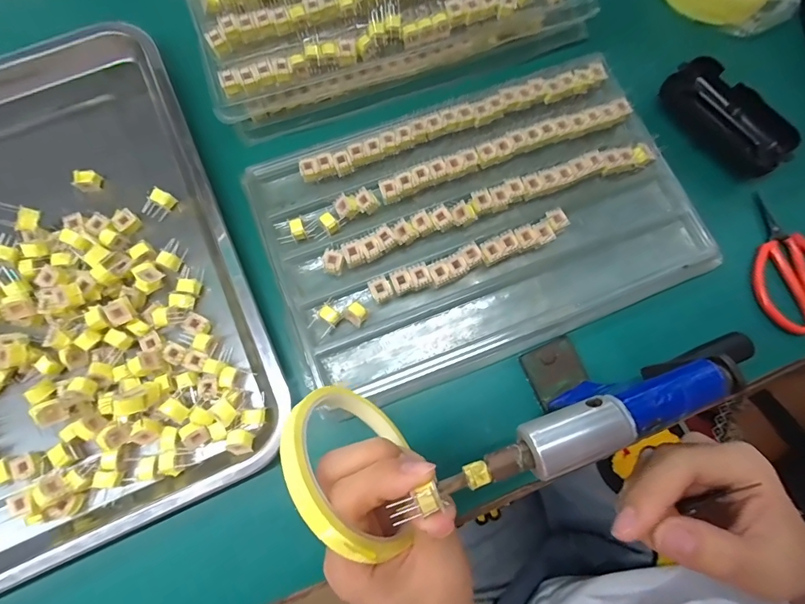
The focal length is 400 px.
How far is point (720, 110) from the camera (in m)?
0.327
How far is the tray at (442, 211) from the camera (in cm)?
31.7
